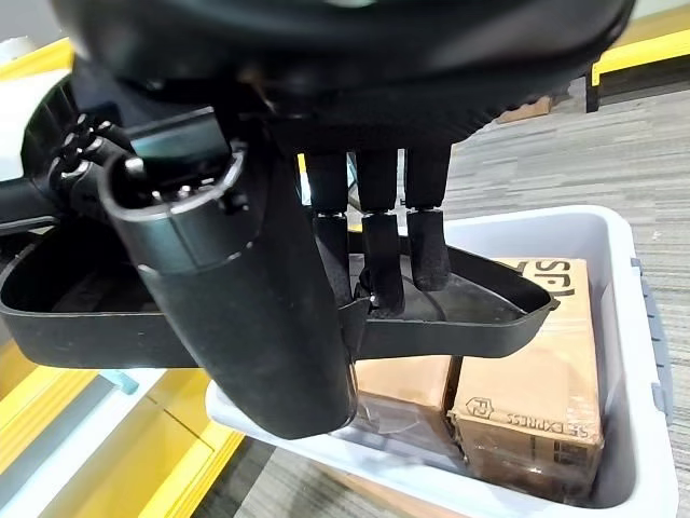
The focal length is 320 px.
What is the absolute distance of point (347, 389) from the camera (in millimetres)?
101

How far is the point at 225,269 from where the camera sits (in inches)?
2.27

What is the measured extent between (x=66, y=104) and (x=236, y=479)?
3.013 feet

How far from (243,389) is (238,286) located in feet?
0.101

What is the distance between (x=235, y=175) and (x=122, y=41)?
0.021 meters

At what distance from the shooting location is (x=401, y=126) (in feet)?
0.244

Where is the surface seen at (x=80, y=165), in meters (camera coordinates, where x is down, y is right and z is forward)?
(-0.047, -0.120, 0.150)

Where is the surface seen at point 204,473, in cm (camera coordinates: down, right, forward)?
(47.5, -31.8, 75.3)

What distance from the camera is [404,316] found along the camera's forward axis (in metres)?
0.175

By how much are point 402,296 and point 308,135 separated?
7.9 centimetres

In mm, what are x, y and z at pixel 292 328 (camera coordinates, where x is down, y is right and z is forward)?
(13, -11, 72)

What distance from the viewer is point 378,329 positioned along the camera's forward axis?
0.438 feet

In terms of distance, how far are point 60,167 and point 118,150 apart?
25mm

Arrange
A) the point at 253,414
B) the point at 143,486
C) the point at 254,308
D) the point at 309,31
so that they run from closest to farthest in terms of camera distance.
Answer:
the point at 309,31 < the point at 254,308 < the point at 253,414 < the point at 143,486

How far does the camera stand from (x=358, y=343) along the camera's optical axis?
0.122m

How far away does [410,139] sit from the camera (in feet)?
0.274

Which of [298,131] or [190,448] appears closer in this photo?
[298,131]

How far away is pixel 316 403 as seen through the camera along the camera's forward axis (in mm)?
88

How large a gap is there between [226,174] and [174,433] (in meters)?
0.982

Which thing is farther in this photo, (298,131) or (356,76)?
(298,131)

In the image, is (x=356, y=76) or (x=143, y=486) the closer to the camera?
(x=356, y=76)

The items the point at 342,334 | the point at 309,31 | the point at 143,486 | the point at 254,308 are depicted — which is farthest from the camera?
the point at 143,486

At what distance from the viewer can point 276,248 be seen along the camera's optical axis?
2.44 inches
